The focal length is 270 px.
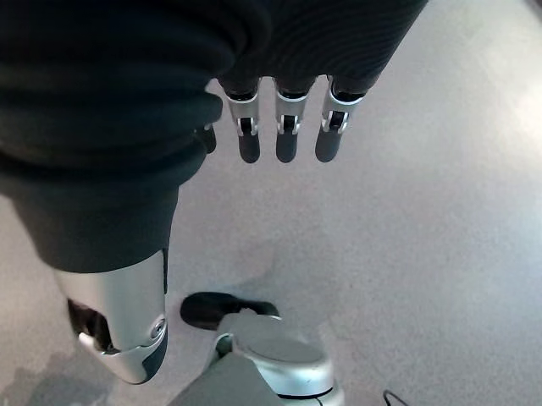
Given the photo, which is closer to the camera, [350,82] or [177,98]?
[177,98]

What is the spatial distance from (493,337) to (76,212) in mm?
737

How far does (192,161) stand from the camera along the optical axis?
7.7cm

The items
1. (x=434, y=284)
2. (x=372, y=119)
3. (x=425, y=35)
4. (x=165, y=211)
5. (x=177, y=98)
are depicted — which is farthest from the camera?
(x=425, y=35)

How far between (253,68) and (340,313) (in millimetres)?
548

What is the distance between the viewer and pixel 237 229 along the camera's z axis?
0.593 metres

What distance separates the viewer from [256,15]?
0.062 metres

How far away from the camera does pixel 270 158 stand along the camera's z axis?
63.5cm

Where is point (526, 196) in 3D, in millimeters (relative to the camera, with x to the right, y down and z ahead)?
(604, -43, 603)

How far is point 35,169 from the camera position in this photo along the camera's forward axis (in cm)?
6.1

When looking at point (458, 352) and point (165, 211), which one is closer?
point (165, 211)

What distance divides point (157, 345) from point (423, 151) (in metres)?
0.697

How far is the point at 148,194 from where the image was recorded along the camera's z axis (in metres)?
0.073

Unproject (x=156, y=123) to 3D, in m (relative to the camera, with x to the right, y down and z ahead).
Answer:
(-0.024, -0.021, 0.062)

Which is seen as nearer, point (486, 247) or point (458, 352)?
point (458, 352)

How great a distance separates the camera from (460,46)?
70.3 centimetres

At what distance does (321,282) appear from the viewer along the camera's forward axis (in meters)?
0.562

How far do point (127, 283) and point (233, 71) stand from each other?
0.083 metres

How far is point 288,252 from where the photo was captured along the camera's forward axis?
579 millimetres

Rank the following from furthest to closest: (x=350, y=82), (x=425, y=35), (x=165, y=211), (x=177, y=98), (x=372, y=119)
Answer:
(x=425, y=35) → (x=372, y=119) → (x=350, y=82) → (x=165, y=211) → (x=177, y=98)

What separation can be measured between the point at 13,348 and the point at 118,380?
220mm

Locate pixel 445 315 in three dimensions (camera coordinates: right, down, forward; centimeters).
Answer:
(37.8, 20.2, 54.5)
